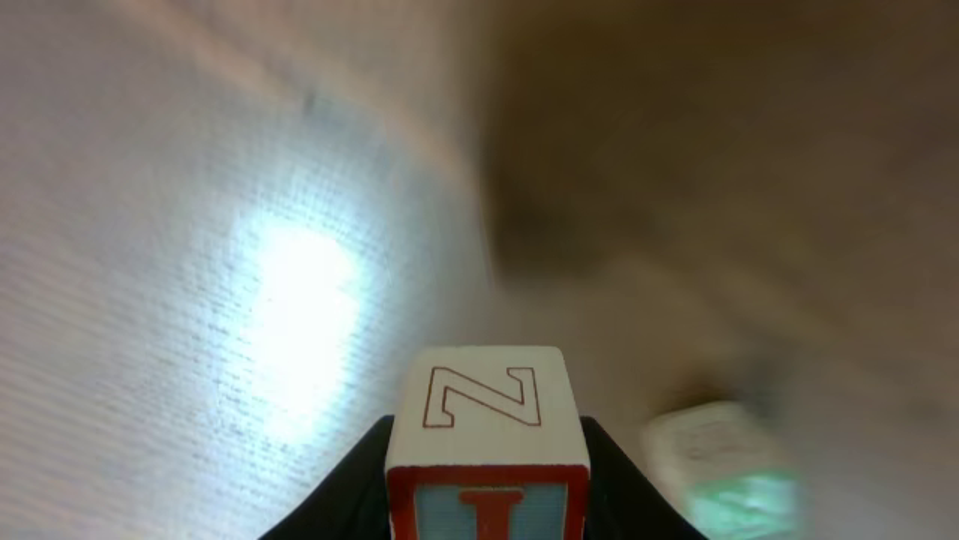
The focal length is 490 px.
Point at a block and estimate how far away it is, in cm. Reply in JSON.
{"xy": [487, 456], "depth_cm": 7.0}
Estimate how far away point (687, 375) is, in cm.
16.1
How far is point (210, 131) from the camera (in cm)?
12.6
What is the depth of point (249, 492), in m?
0.173
